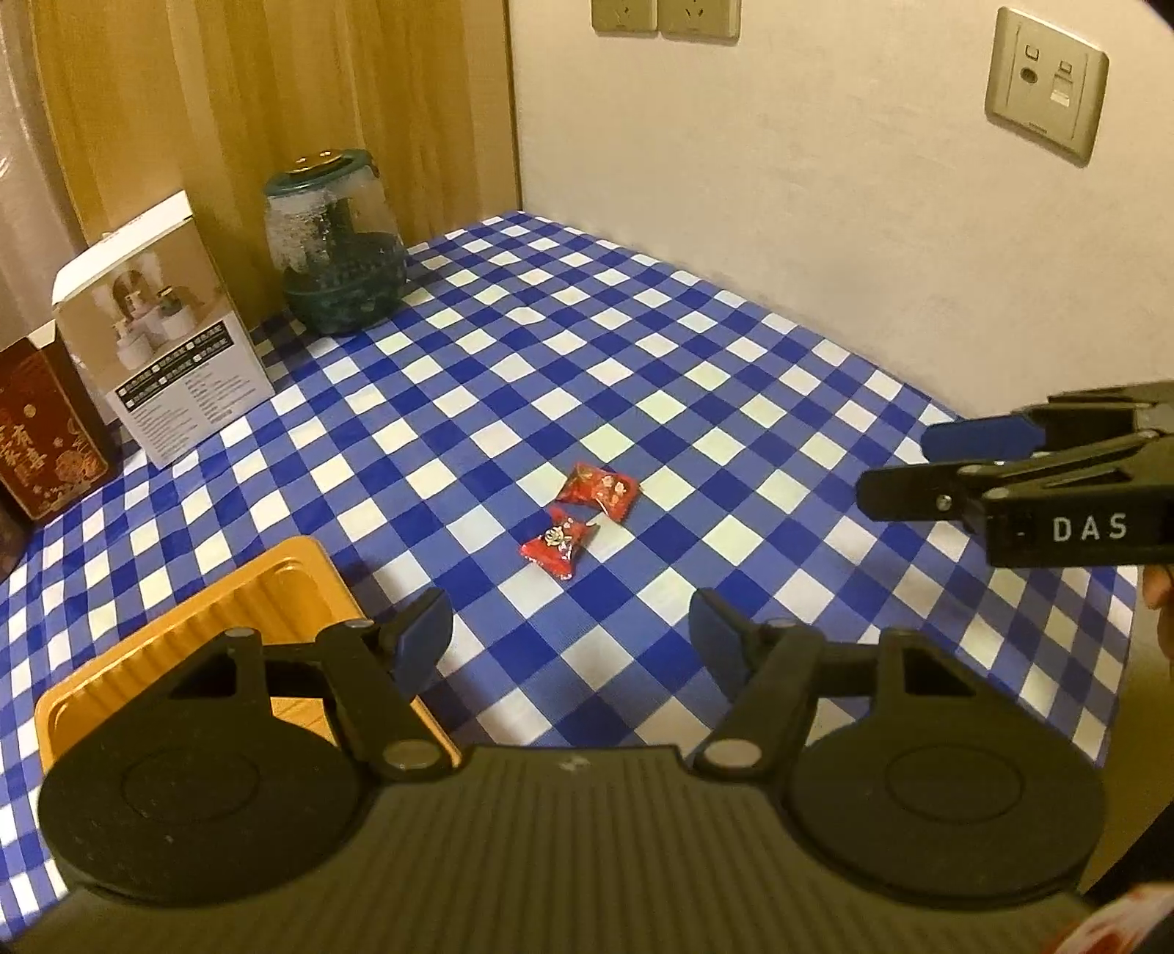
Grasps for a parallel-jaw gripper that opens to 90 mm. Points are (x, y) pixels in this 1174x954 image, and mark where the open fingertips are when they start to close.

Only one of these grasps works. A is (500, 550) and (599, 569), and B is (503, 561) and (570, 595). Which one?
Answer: A

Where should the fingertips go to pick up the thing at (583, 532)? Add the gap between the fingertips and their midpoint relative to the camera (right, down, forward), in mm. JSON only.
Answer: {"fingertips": [[521, 531], [597, 555]], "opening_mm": 49, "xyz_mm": [-8, 47, 320]}

